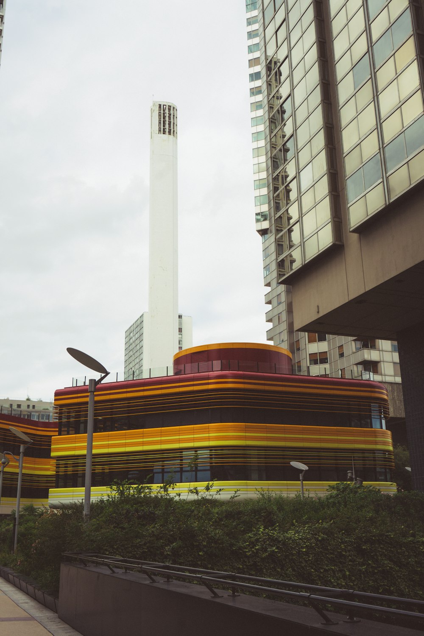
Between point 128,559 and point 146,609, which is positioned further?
point 128,559

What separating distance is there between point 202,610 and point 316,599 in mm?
2020

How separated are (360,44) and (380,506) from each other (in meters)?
20.3

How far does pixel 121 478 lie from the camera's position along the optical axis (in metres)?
44.5

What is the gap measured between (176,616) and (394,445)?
64.2 metres

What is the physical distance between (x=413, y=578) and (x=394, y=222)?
13013mm

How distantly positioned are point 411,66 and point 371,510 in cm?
1743

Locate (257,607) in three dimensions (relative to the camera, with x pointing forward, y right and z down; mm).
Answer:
(6156, 495, 3141)

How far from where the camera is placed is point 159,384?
44.2 metres

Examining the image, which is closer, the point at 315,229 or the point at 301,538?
the point at 301,538

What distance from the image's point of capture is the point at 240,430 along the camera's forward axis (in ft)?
135

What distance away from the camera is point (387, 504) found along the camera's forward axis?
24219 mm

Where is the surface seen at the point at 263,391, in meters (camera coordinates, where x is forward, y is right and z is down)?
(42.81, 3.89, 5.59)

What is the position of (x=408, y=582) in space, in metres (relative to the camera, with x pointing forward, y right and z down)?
(17.86, 6.19, 8.34)

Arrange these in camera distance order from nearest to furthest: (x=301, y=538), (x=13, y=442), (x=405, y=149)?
(x=301, y=538), (x=405, y=149), (x=13, y=442)

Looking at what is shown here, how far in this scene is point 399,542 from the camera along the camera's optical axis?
18.4 m

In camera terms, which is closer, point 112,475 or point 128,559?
point 128,559

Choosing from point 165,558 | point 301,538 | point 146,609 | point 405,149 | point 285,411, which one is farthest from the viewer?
point 285,411

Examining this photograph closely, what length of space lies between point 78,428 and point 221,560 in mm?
34116

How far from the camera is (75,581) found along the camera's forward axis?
35.8ft

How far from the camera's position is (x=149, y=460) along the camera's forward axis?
43.5 metres

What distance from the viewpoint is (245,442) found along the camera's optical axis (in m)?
41.1

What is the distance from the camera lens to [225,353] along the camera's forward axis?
4650cm
